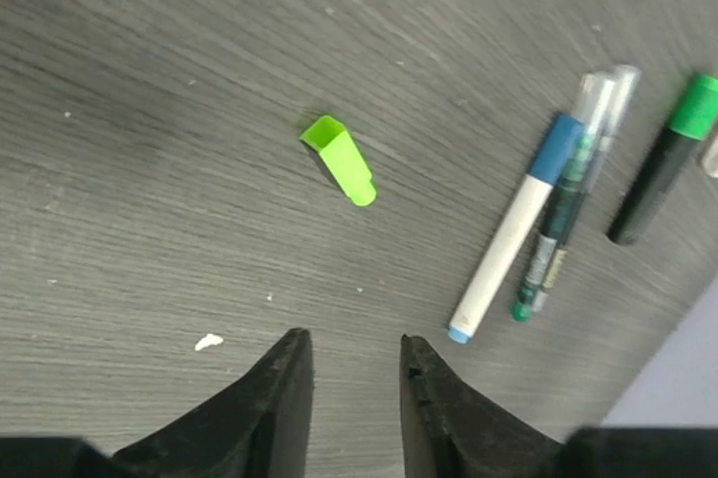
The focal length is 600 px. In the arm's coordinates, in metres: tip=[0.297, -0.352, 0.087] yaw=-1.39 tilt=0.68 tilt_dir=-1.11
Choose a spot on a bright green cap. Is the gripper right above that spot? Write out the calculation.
Bright green cap: pixel (327, 137)
Going straight down, the gripper lands at: (221, 219)
Error right in the image ≈ 0.035 m
Error up in the image ≈ 0.022 m
Image right, in the arm's axes = (cos(yaw), sin(yaw)) = (cos(-1.39), sin(-1.39)) = (0.180, -0.984)
Image up, in the arm's axes = (-sin(yaw), cos(yaw)) = (0.984, 0.180)
Move = error right × image right + error up × image up = 0.035 × (0.180, -0.984) + 0.022 × (0.984, 0.180) = (0.028, -0.030) m
Target = tip + move = (0.297, -0.352) + (0.028, -0.030) = (0.325, -0.382) m
Length of the move = √(0.028² + (-0.030)²) = 0.041 m
Lined up (within 0.02 m)? 0.041 ≥ 0.02, so no
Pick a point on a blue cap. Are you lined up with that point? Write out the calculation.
Blue cap: pixel (552, 155)
Going straight down, the gripper lands at: (221, 219)
Error right in the image ≈ 0.155 m
Error up in the image ≈ -0.023 m (measured in the arm's xy plane; from this camera angle, the point appears above the landing spot)
Image right, in the arm's axes = (cos(yaw), sin(yaw)) = (cos(-1.39), sin(-1.39)) = (0.180, -0.984)
Image up, in the arm's axes = (-sin(yaw), cos(yaw)) = (0.984, 0.180)
Move = error right × image right + error up × image up = 0.155 × (0.180, -0.984) + (-0.023) × (0.984, 0.180) = (0.005, -0.157) m
Target = tip + move = (0.297, -0.352) + (0.005, -0.157) = (0.302, -0.509) m
Length of the move = √(0.005² + (-0.157)²) = 0.157 m
Lined up (within 0.02 m)? 0.157 ≥ 0.02, so no
